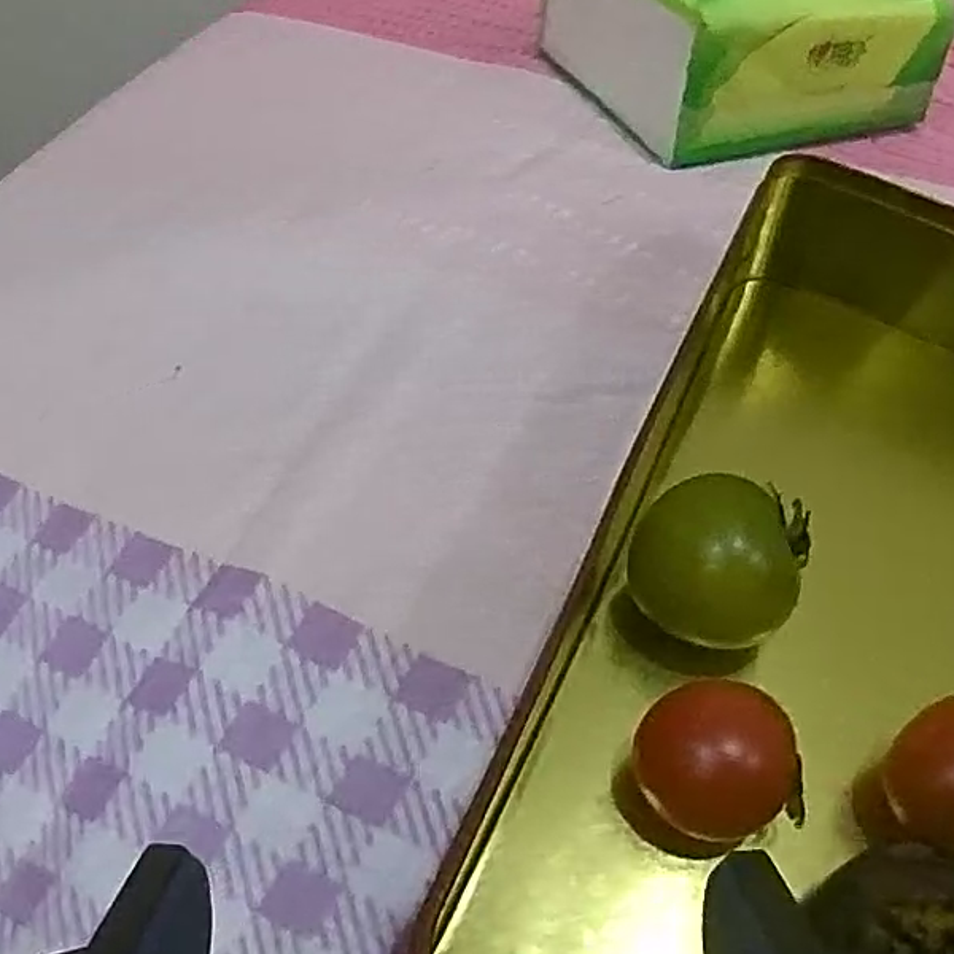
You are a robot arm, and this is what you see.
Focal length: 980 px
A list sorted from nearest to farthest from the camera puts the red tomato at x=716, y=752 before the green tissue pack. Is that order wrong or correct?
correct
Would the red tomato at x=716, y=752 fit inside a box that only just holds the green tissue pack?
yes
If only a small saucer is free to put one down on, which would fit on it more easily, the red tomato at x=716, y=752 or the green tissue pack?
the red tomato
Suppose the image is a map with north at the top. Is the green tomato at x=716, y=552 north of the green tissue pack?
no
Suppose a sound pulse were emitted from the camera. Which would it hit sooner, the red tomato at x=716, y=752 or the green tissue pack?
the red tomato
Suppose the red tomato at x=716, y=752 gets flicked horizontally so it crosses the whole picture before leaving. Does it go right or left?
left
